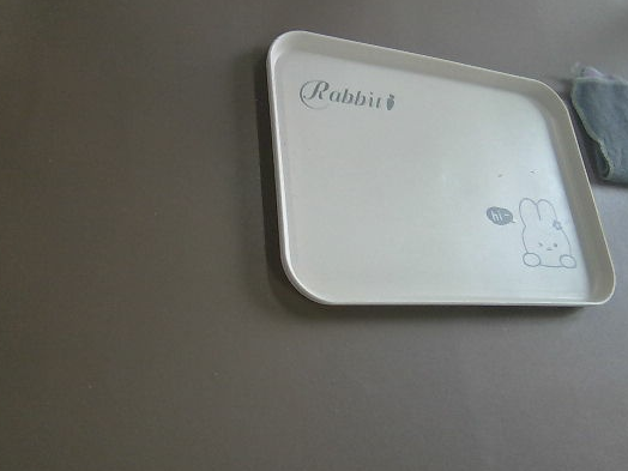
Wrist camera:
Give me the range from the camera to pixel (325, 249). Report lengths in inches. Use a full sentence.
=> The camera is separated from pixel (325, 249) by 15 inches.
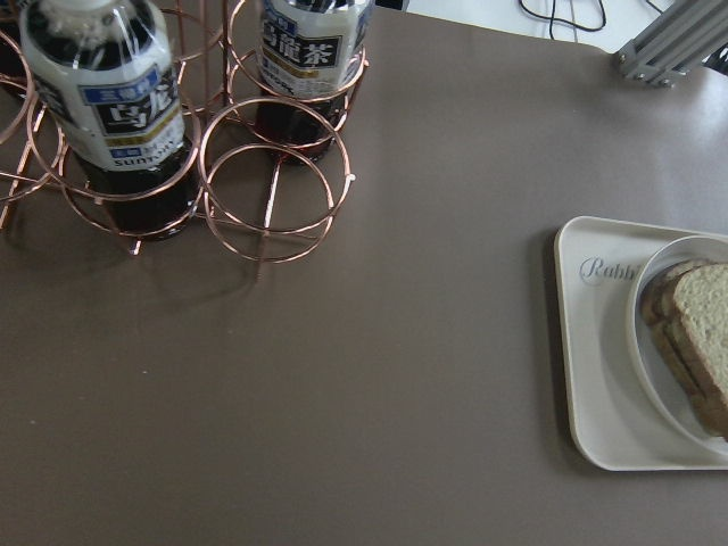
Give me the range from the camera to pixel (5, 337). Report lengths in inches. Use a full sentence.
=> The camera is separated from pixel (5, 337) by 13 inches.
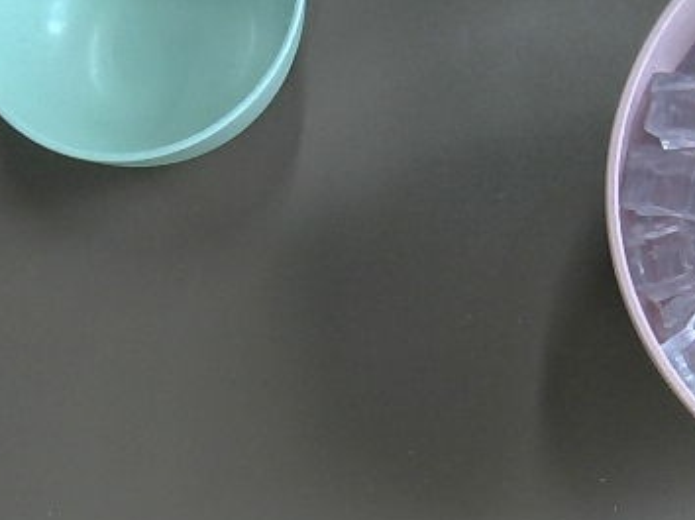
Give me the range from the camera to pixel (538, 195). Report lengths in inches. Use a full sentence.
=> The camera is separated from pixel (538, 195) by 15 inches.
